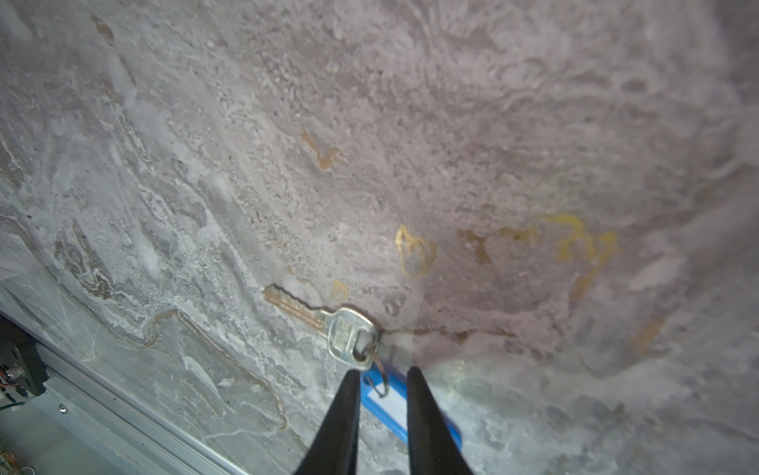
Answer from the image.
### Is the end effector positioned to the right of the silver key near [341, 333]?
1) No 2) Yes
2)

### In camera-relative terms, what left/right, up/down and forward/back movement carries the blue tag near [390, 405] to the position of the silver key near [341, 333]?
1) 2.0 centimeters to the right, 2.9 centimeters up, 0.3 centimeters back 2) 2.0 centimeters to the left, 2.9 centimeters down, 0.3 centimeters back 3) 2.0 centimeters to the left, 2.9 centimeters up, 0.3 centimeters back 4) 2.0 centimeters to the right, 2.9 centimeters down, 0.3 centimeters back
3)

